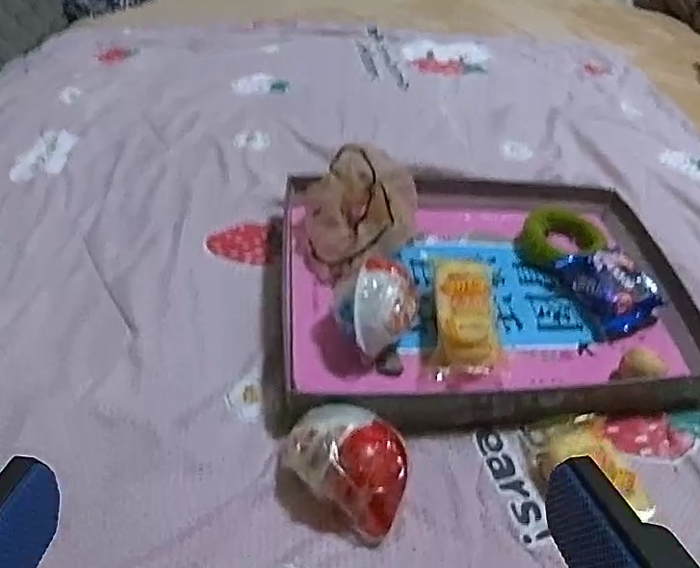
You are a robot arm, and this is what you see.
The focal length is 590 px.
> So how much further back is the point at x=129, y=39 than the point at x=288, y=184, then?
My estimate is 33 centimeters.
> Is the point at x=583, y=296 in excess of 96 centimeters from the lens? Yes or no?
no
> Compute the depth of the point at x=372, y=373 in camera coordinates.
That's 37 centimeters.
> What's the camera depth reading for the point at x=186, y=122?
About 59 centimeters from the camera.
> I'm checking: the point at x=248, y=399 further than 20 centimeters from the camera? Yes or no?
yes
